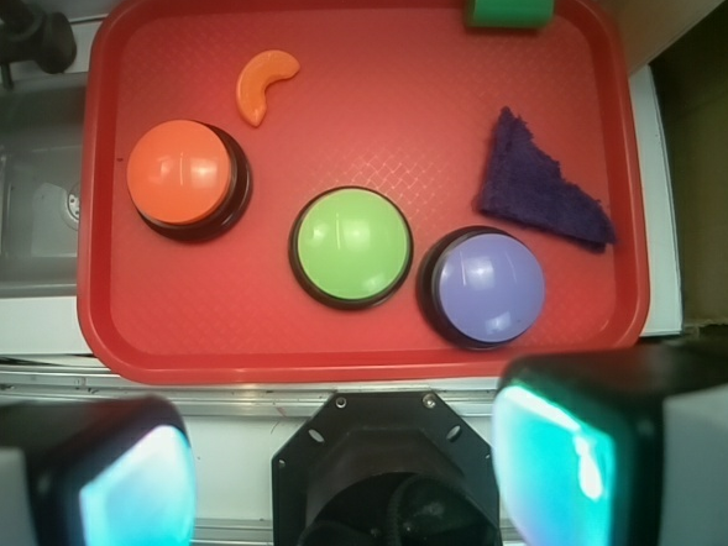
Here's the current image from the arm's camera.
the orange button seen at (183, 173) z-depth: 256 millimeters.
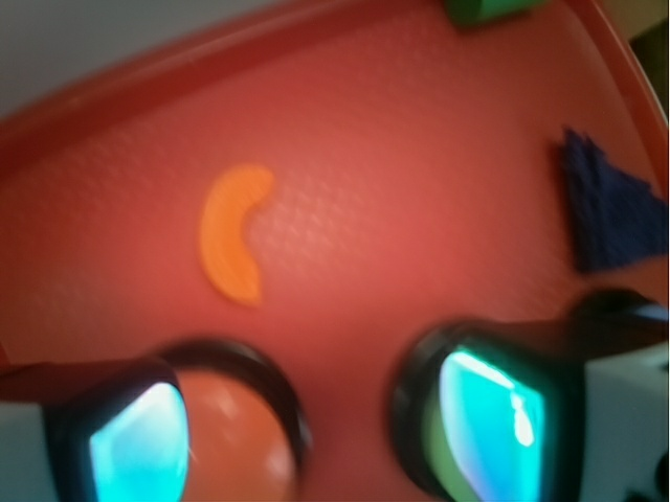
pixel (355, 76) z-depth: 169 millimeters.
